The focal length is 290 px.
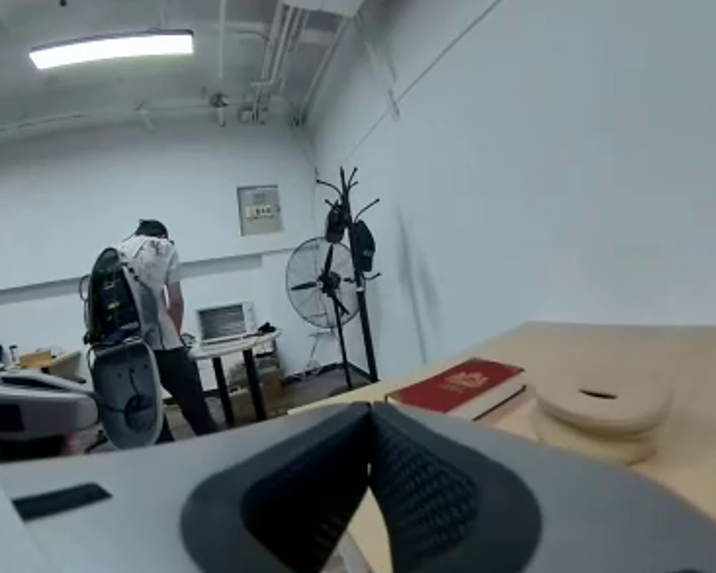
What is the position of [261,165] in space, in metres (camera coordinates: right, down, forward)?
(-1.088, -1.332, 3.030)

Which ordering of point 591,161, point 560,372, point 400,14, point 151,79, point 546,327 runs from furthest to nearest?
point 151,79
point 400,14
point 546,327
point 591,161
point 560,372

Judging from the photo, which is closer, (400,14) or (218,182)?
(400,14)

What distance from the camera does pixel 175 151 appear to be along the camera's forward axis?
104.70 inches

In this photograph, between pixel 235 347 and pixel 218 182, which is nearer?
pixel 235 347

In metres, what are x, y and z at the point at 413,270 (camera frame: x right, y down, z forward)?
(0.356, -0.098, 1.854)

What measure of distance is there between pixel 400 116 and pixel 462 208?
0.789 meters

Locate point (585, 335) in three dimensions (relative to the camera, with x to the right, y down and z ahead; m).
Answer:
(0.730, 0.171, 0.804)

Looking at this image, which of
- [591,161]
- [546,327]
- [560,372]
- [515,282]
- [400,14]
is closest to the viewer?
[560,372]

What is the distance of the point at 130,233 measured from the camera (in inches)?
99.53

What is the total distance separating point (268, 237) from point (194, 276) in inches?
34.38

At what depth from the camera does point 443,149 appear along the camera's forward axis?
1395 millimetres

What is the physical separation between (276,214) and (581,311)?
2930 mm

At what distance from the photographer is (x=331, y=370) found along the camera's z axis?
3332 mm

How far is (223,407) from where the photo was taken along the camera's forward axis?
225.5cm

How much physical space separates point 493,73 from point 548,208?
633 mm

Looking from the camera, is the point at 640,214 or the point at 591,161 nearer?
the point at 640,214

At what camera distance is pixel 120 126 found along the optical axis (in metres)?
2.396

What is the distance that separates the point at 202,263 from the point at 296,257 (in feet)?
3.468

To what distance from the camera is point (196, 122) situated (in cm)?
272.6

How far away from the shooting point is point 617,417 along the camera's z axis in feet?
0.933

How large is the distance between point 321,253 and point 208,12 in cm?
227.5

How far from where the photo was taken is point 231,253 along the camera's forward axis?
2.943 meters
